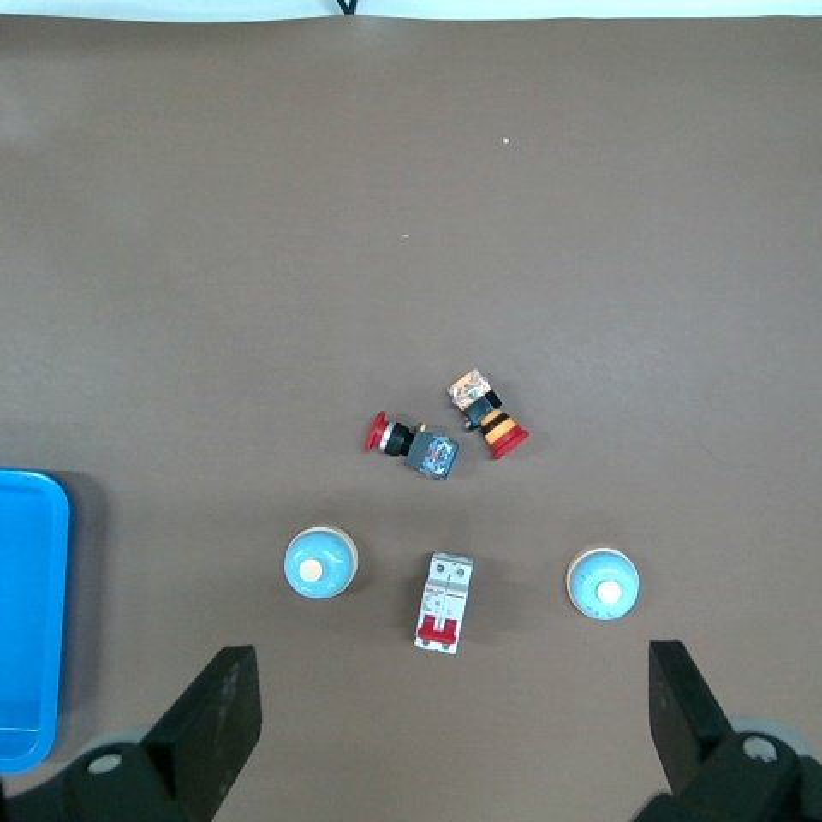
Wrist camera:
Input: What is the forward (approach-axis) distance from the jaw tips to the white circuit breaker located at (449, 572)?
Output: 15.3 in
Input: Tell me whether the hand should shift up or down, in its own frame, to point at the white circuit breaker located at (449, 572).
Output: down
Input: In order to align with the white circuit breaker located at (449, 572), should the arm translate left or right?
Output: left
